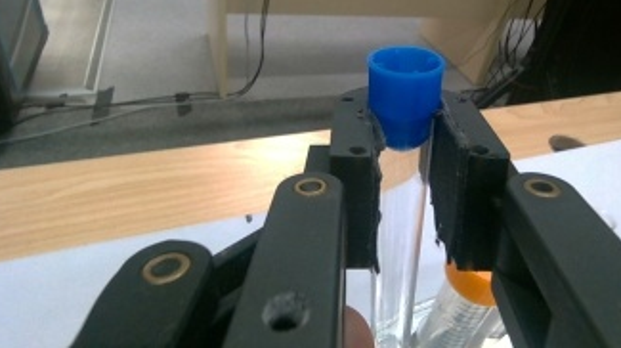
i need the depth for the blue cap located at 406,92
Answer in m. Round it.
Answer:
Around 0.09 m.
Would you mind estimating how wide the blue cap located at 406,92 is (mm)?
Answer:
Looks like 17 mm.
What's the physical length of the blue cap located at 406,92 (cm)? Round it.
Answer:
Somewhere around 3 cm.
